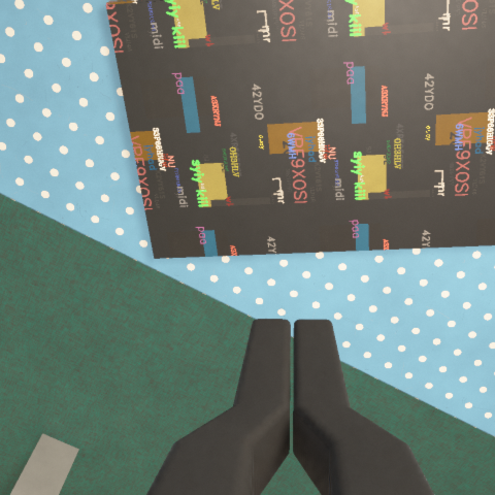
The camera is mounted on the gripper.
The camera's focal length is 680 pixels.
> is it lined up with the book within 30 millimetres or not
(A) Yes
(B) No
B
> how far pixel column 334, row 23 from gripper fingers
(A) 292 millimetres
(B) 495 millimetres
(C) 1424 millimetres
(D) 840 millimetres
A
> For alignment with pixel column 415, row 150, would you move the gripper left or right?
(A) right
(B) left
A
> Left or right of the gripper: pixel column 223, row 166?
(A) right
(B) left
B
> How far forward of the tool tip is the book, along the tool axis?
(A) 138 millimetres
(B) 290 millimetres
B
